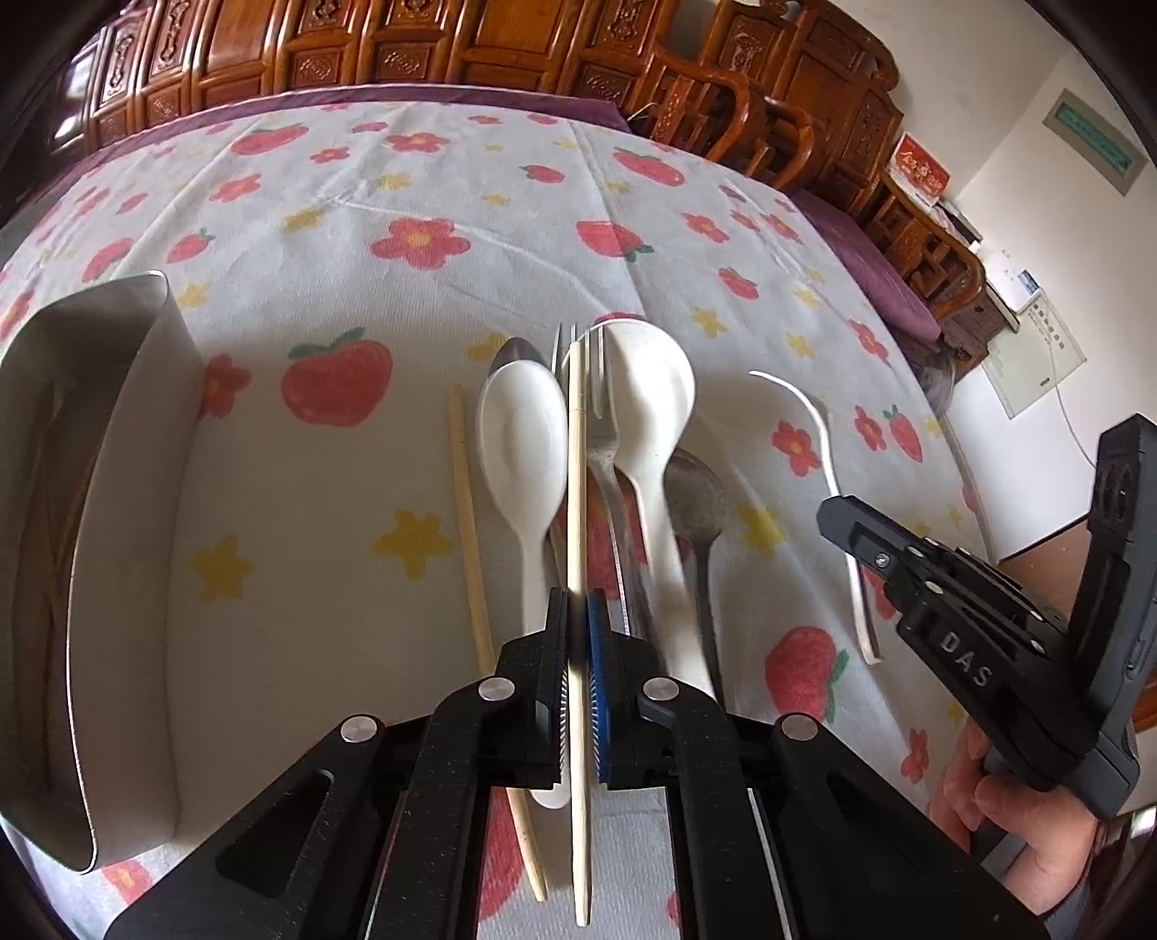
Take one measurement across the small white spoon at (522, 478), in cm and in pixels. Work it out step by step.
Physical size ≈ 9.4 cm
Endpoints: (522, 359), (522, 618)
Size in the image = 618 - 359 = 259 px
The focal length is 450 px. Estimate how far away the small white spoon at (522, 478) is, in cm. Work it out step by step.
Depth = focal length * physical size / size in the image = 450 * 9.4 / 259 = 16.3 cm
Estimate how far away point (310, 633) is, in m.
0.121
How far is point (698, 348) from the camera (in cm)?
23.6
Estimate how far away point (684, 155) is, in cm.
42.0
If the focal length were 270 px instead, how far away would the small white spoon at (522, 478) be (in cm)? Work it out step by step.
Depth = focal length * physical size / size in the image = 270 * 9.4 / 259 = 9.8 cm
